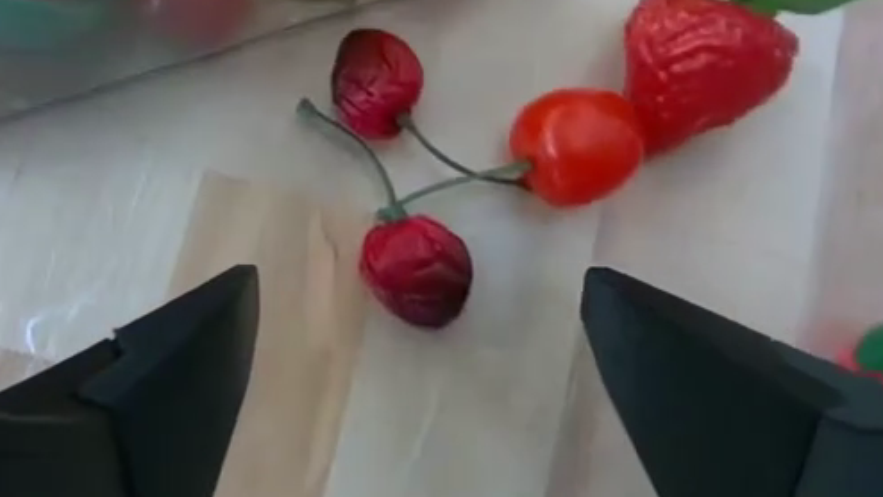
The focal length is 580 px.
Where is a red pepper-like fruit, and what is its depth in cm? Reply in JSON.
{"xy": [415, 265], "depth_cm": 11.0}
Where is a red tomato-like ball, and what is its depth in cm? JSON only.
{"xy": [574, 136], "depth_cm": 11.1}
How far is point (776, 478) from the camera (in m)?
0.063
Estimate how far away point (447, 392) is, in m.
0.120
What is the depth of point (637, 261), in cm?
12.3
